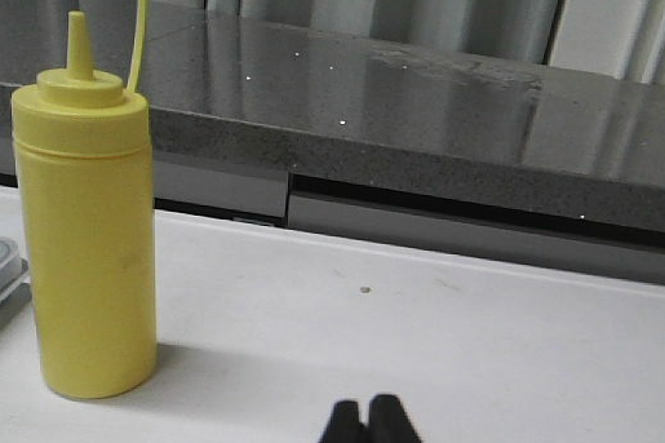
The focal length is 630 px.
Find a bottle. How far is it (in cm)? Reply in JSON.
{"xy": [80, 127], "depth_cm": 28.5}
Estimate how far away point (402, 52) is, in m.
1.001
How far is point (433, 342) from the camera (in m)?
0.455
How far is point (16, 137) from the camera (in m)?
0.295
